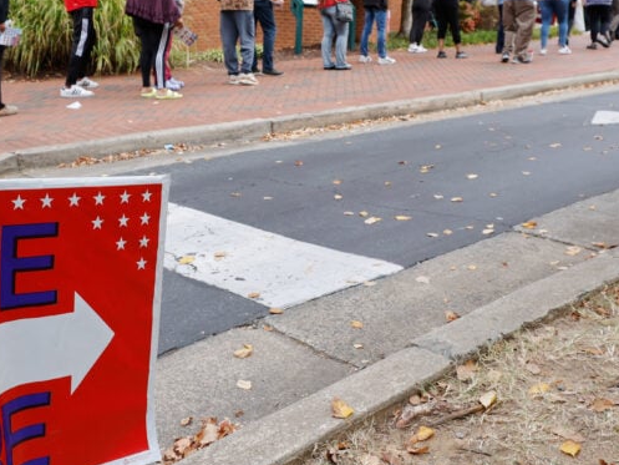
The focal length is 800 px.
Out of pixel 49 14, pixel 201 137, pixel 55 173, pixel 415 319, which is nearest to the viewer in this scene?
pixel 415 319

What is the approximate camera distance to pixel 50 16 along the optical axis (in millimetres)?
11327

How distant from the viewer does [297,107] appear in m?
9.39

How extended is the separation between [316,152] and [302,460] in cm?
509

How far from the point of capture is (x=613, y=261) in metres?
4.57

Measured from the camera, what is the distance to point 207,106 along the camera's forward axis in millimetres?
9282

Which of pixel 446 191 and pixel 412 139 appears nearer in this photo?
pixel 446 191

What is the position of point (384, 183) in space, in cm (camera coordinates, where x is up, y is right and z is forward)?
(39, 57, 646)

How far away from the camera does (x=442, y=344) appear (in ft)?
11.3

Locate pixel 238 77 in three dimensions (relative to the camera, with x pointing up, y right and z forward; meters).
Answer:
(2.29, -1.07, 11.70)

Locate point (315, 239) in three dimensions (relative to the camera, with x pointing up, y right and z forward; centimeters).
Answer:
(-4, 2, 503)

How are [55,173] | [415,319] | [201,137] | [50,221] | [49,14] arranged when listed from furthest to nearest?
[49,14]
[201,137]
[55,173]
[415,319]
[50,221]

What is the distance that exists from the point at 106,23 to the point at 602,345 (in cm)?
992

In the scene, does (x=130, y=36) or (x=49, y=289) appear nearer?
(x=49, y=289)

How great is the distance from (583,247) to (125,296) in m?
3.63

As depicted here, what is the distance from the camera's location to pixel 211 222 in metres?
5.27

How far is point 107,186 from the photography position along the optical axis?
6.59 feet

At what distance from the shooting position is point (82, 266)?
198 cm

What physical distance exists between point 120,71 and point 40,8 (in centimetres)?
158

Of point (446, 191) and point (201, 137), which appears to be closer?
point (446, 191)

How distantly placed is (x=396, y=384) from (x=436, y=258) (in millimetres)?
1786

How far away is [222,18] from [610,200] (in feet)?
22.1

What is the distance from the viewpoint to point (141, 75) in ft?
36.7
